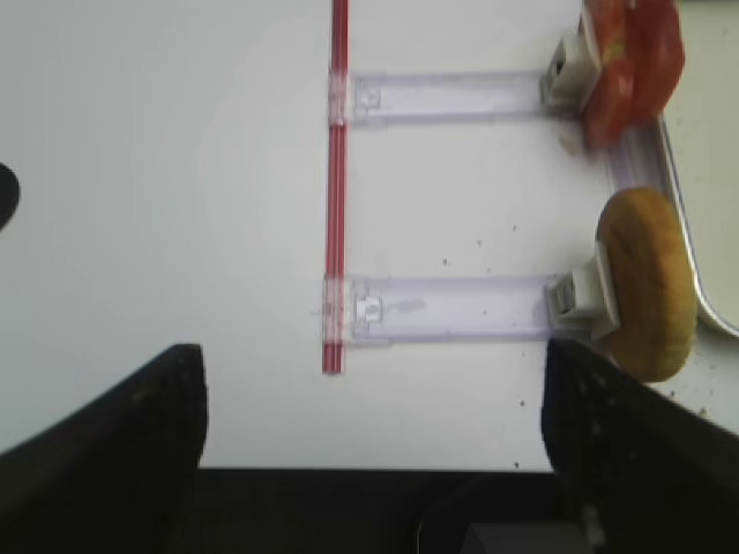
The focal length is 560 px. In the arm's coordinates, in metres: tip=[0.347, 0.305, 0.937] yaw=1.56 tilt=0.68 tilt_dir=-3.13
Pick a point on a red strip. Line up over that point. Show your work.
Red strip: at (340, 28)
Going straight down, the gripper lands at: (377, 410)
Gap right in the image ≈ -0.023 m
Gap up in the image ≈ 0.246 m
Image right, in the arm's axes = (cos(yaw), sin(yaw)) = (cos(1.56), sin(1.56)) = (0.011, 1.000)
Image up, in the arm's axes = (-sin(yaw), cos(yaw)) = (-1.000, 0.011)
Move = gap right × image right + gap up × image up = -0.023 × (0.011, 1.000) + 0.246 × (-1.000, 0.011) = (-0.246, -0.020) m
Goal = tip + move = (0.347, 0.305) + (-0.246, -0.020) = (0.101, 0.285) m
Distance to move = √((-0.246)² + (-0.020)²) = 0.247 m
Already lined up (within 0.02 m)? 0.247 ≥ 0.02, so no
